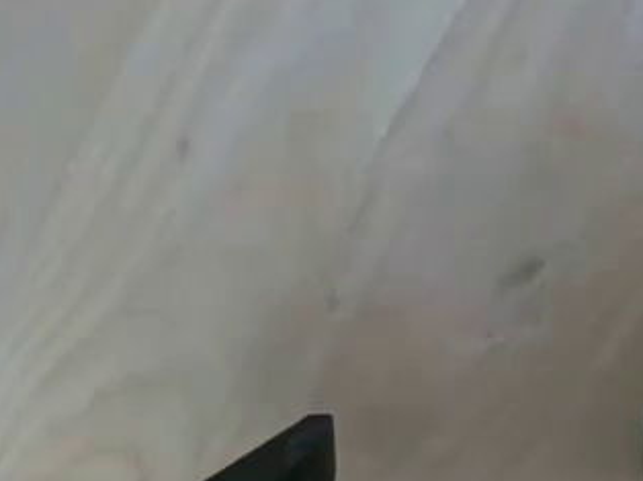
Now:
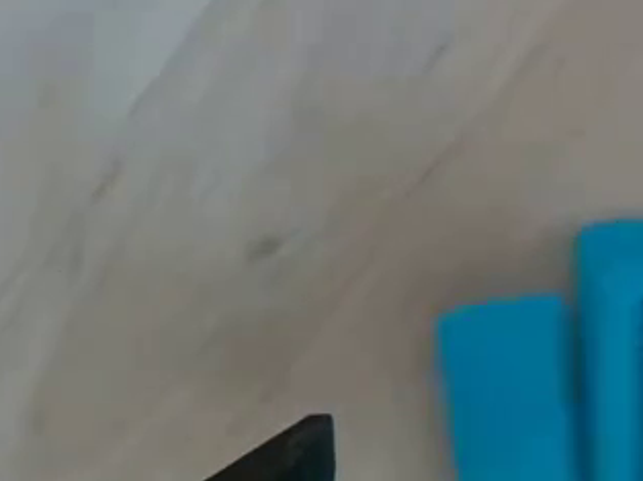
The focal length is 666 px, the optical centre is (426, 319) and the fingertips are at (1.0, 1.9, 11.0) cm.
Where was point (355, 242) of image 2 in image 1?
[624, 253]
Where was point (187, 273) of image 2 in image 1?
[444, 304]
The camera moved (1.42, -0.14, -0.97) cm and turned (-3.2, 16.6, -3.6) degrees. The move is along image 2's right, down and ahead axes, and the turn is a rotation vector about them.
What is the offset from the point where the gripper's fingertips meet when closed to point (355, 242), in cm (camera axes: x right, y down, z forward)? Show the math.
In image 1: (624, 253)
Lens distortion: small
Without the rotation = (624, 253) rotated by (3.2, -16.6, 3.6) degrees = (431, 225)
Disparity in x = 431 − 355 = 76 px
Pixels from centre = 431 − 426 = 5 px
Depth = (focal length × move right − pixels from centre × move ahead) ÷ disparity = (666 × 1.42 − 5 × (-0.97)) ÷ 76 = (945.72 − (-4.85)) ÷ 76 = 950.57 ÷ 76 = 12.5 cm
Right of the camera = (x − centre x) × depth ÷ focal length = (355 − 426) × 12.5 ÷ 666 = -1.3 cm
Down from the camera = (y − centre y) × depth ÷ focal length = (242 − 319) × 12.5 ÷ 666 = -1.4 cm
Offset = (right, down, depth) − fingertips = (-1.3, -1.4, 12.5) − (1.0, 1.9, 11.0) = (-2.3, -3.3, 1.5) cm
Between the fingers? no
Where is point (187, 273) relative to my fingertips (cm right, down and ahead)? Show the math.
In image 1: (444, 304)
Lens distortion: small
Without the rotation = (444, 304) rotated by (3.2, -16.6, 3.6) degrees = (249, 260)
Disparity in x = 249 − 187 = 62 px
Pixels from centre = 249 − 426 = -177 px
Depth = (focal length × move right − pixels from centre × move ahead) ÷ disparity = (666 × 1.42 − (-177) × (-0.97)) ÷ 62 = (945.72 − 171.69) ÷ 62 = 774.03 ÷ 62 = 12.5 cm
Right of the camera = (x − centre x) × depth ÷ focal length = (187 − 426) × 12.5 ÷ 666 = -4.5 cm
Down from the camera = (y − centre y) × depth ÷ focal length = (273 − 319) × 12.5 ÷ 666 = -0.9 cm
Offset = (right, down, depth) − fingertips = (-4.5, -0.9, 12.5) − (1.0, 1.9, 11.0) = (-5.5, -2.8, 1.5) cm
Between the fingers? no
